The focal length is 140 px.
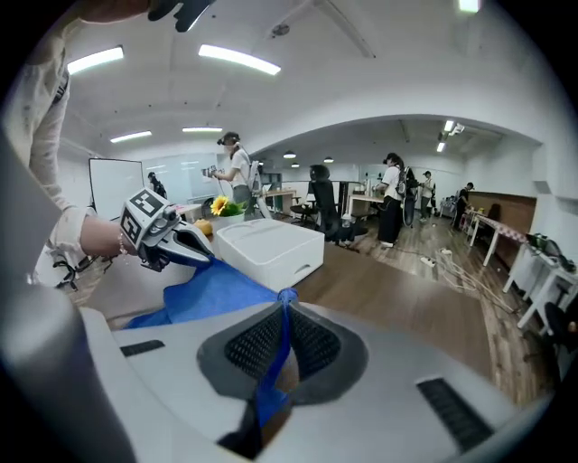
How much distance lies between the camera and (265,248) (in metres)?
0.291

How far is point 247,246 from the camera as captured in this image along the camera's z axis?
299 millimetres

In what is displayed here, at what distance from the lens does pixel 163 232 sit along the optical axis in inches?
8.00

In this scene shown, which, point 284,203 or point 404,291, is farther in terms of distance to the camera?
point 284,203

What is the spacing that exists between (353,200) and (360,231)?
1359 mm

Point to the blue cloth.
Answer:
(202, 294)

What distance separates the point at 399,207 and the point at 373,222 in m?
1.394

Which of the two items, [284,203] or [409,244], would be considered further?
[284,203]

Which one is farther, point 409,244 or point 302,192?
point 302,192

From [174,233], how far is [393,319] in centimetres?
43.9

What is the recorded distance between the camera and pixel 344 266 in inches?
14.13

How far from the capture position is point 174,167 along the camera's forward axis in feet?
11.201

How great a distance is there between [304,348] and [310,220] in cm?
302.8

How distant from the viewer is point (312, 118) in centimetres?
231.3

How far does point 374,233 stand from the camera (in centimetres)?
252.5

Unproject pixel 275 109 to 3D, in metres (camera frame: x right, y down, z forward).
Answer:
(-0.351, -3.328, 2.855)

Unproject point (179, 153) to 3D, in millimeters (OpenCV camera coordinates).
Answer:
(-3571, -2706, 3373)

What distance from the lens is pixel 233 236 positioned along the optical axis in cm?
35.2
